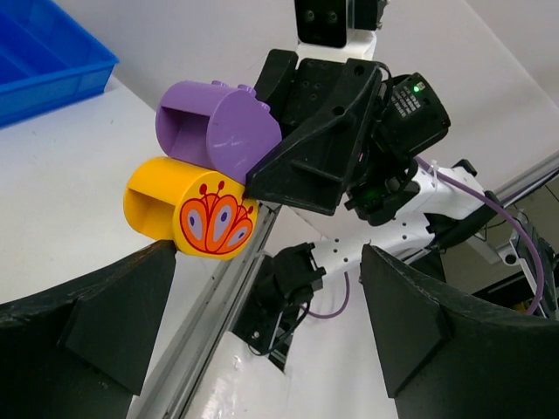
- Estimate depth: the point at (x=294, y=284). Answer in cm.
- roughly 53.6 cm
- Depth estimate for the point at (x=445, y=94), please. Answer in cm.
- roughly 64.0 cm
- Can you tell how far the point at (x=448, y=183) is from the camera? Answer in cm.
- roughly 43.3 cm
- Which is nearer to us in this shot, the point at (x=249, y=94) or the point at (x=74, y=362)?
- the point at (x=74, y=362)
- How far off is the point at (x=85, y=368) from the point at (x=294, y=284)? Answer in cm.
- roughly 46.5 cm
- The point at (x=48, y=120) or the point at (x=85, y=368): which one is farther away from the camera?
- the point at (x=48, y=120)
